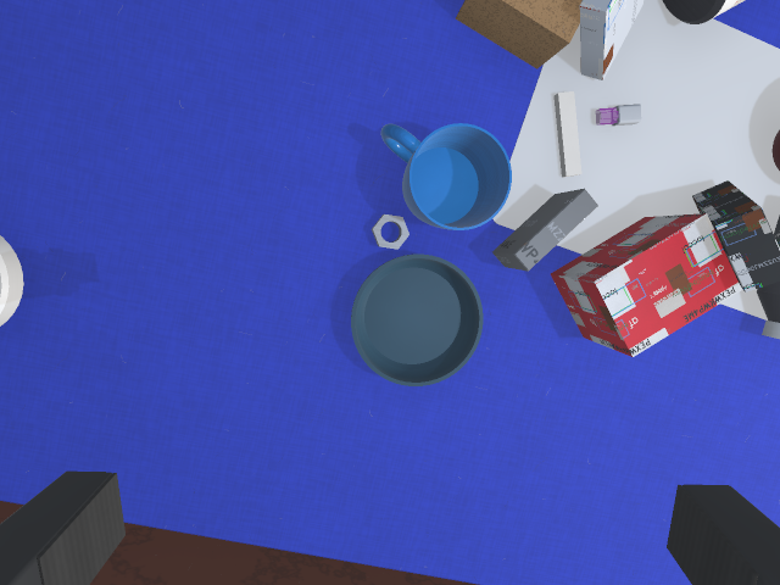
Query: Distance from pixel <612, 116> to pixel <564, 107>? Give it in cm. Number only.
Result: 4
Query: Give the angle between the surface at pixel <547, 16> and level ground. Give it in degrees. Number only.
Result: 0
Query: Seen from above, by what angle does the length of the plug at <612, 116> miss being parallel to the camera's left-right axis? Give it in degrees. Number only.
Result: 5
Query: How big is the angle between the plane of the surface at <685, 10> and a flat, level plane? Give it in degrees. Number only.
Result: 90
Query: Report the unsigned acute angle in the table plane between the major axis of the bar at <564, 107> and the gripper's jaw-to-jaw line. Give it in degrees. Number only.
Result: 81
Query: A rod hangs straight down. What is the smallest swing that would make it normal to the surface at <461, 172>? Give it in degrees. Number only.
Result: 0
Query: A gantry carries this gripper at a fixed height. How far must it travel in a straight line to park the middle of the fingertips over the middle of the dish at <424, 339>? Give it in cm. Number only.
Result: 6
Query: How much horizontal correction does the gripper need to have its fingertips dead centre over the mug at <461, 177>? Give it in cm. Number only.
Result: 12
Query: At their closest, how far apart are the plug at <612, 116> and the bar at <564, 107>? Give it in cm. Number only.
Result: 2
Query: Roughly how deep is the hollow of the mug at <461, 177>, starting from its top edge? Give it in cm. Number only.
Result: 6
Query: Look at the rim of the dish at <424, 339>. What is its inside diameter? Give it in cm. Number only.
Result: 10
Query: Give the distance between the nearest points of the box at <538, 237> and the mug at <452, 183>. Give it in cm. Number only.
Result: 3
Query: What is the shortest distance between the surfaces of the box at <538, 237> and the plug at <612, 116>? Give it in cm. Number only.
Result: 6
